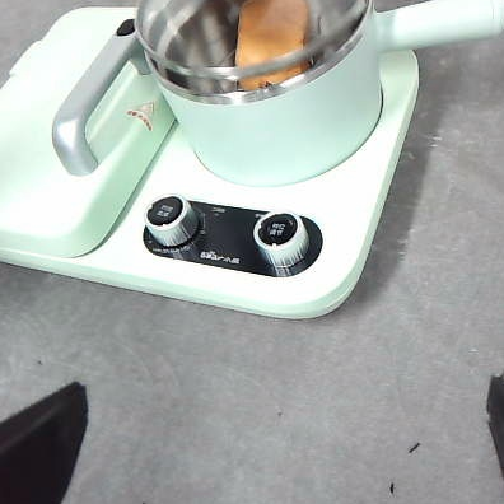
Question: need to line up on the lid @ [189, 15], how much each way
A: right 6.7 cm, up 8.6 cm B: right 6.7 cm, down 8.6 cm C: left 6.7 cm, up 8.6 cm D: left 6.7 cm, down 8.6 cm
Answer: C

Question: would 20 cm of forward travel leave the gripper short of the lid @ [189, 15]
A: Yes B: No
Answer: A

